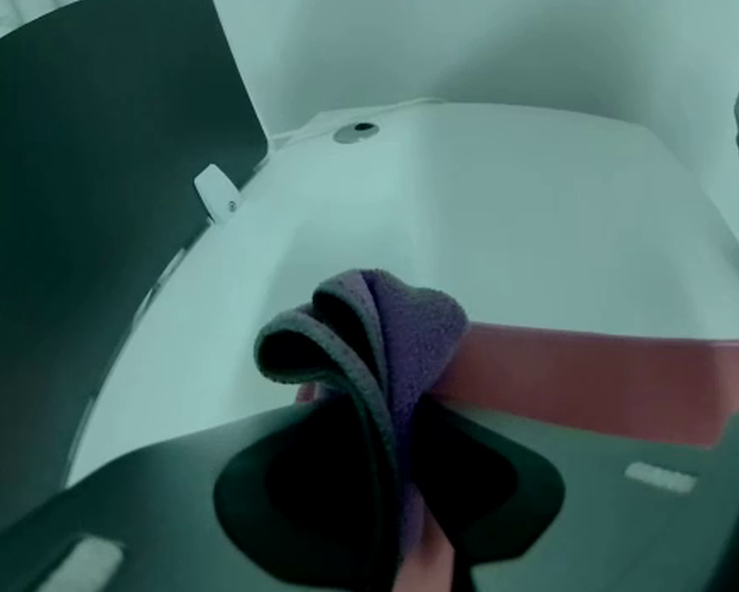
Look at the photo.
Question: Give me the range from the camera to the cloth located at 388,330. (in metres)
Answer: 0.101 m.

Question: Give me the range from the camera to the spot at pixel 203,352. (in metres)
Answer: 0.171 m.

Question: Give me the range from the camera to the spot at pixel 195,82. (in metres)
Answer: 0.174 m.

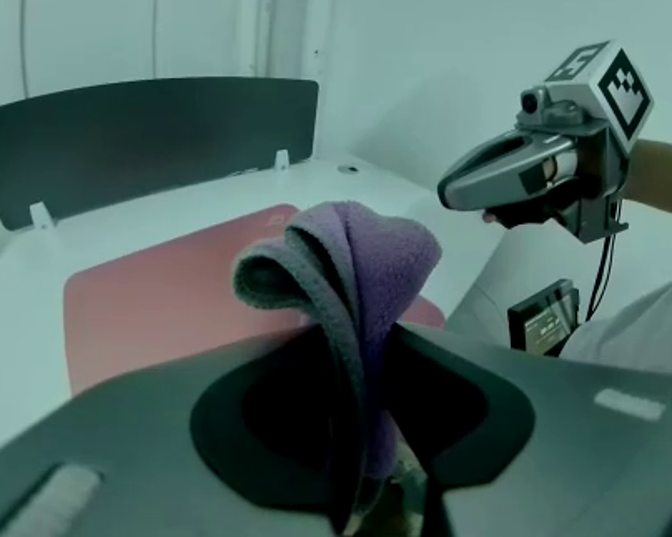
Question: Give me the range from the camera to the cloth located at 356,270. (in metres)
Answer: 0.099 m.

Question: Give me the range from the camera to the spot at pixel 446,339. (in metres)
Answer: 0.082 m.

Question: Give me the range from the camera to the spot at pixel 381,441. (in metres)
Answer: 0.109 m.

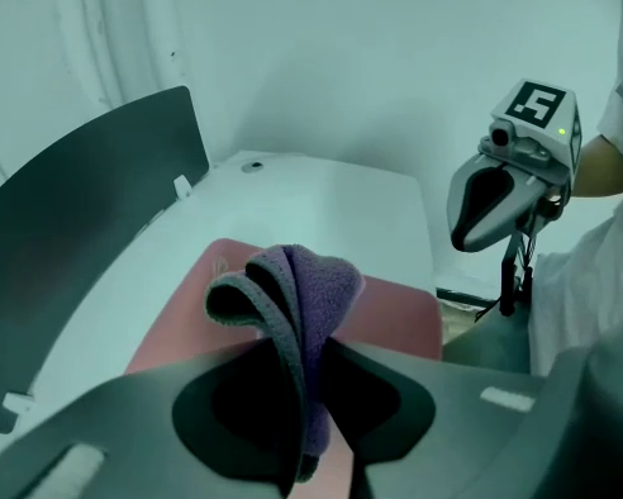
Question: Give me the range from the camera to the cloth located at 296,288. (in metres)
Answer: 0.101 m.

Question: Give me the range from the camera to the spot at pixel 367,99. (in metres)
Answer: 0.446 m.

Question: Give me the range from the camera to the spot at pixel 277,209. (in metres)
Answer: 0.398 m.

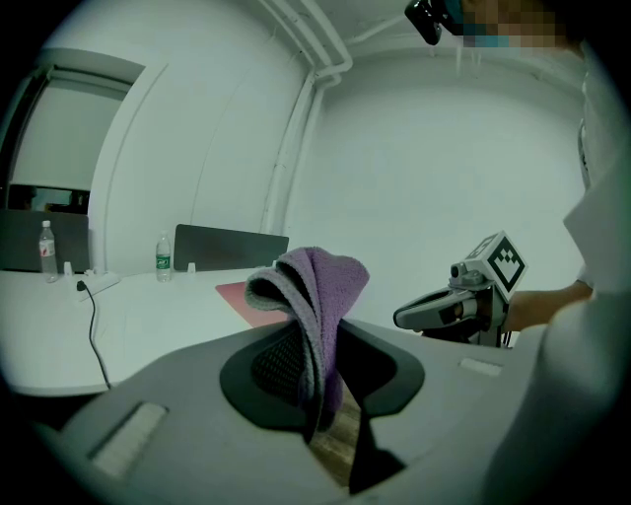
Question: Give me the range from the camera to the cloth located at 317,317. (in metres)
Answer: 0.083 m.

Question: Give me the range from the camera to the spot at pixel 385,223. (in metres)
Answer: 1.056 m.

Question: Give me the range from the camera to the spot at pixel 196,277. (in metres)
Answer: 0.635 m.

